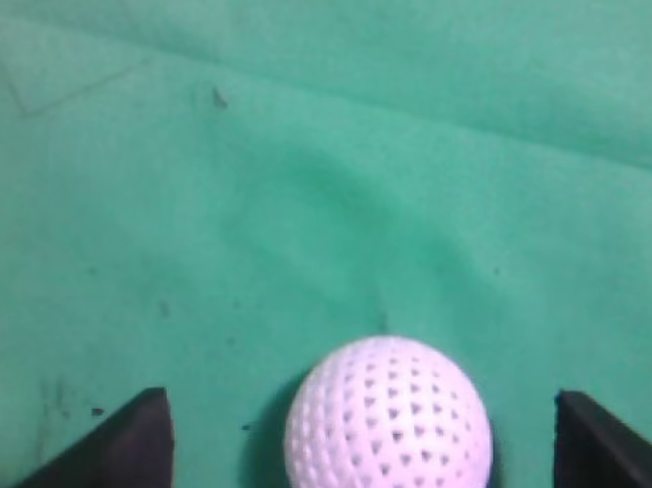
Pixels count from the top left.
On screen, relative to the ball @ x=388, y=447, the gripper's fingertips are higher.
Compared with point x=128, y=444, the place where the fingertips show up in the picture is higher.
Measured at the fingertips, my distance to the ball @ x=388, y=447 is 0.5 in.
